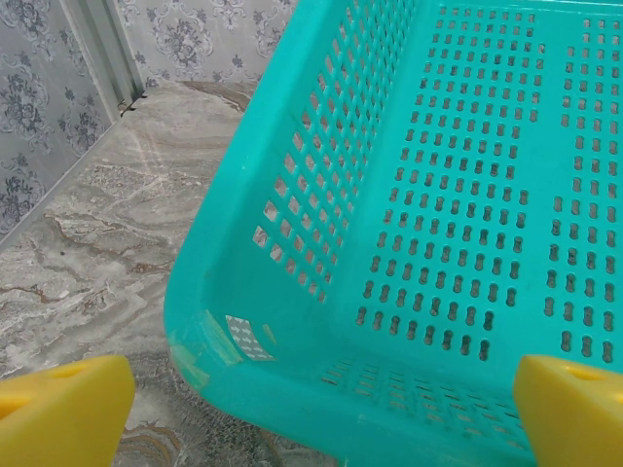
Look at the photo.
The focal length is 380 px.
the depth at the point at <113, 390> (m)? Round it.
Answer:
0.09 metres
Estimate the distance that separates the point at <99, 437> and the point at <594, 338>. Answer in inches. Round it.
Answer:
8 inches
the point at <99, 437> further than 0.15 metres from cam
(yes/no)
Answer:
no
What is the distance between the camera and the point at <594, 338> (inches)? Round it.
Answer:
7 inches
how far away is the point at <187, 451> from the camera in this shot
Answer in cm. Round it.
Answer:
16 centimetres
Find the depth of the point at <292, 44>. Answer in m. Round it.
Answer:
0.15 metres
